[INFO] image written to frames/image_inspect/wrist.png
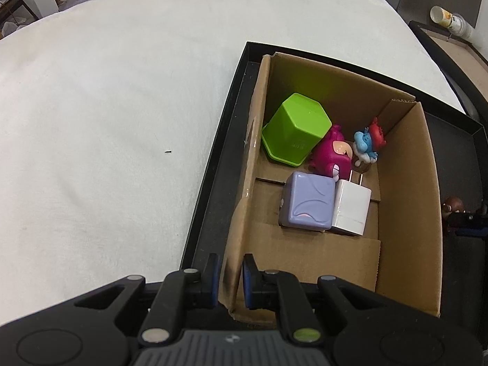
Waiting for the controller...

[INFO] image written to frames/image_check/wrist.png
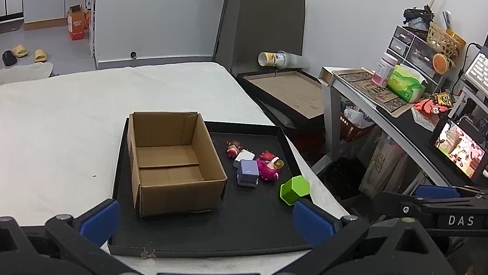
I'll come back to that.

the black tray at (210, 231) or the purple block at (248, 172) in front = The black tray
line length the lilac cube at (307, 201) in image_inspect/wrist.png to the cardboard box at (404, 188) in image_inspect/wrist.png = 0.10 meters
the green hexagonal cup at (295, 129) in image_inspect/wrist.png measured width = 0.05 meters
